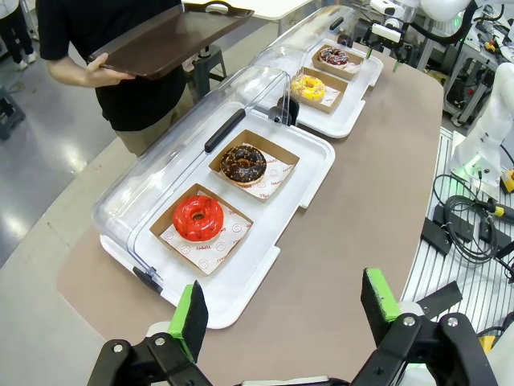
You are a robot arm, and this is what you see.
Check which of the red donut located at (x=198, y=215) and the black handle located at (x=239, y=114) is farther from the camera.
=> red donut
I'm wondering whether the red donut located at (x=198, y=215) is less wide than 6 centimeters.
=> No.
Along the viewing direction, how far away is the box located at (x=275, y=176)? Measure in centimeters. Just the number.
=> 59.8
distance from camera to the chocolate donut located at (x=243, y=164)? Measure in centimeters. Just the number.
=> 58.5
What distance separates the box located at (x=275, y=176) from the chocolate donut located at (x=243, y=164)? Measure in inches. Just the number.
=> 2.8
